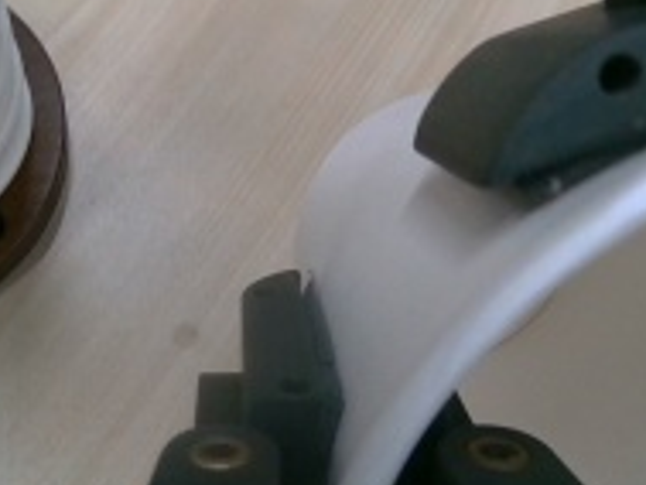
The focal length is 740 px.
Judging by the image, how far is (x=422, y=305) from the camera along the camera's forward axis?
78 mm

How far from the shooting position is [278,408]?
76mm

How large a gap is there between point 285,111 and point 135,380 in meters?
0.09

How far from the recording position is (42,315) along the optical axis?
6.87 inches

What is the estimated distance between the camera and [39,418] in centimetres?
16.4

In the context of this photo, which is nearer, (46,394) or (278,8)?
(46,394)

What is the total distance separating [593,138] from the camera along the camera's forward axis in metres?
0.07

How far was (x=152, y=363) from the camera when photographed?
17.6cm

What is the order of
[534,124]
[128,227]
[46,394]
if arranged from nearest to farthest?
[534,124]
[46,394]
[128,227]

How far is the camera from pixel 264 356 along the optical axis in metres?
0.09

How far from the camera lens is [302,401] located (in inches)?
3.02

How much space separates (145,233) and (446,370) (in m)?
0.13

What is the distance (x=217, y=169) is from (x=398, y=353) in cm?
13.6

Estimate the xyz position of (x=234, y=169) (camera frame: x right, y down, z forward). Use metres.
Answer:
(-0.025, -0.020, 0.204)

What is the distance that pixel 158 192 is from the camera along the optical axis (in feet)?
0.64

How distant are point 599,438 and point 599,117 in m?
0.12

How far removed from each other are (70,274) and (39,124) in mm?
39

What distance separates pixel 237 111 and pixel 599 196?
157 millimetres

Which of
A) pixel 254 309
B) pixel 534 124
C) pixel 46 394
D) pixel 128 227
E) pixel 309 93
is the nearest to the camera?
pixel 534 124

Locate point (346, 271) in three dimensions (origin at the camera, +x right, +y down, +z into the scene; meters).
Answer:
(0.003, 0.004, 0.098)

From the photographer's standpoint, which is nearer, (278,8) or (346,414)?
(346,414)

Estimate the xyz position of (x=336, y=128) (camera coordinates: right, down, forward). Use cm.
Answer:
(0.3, -3.3, 21.8)
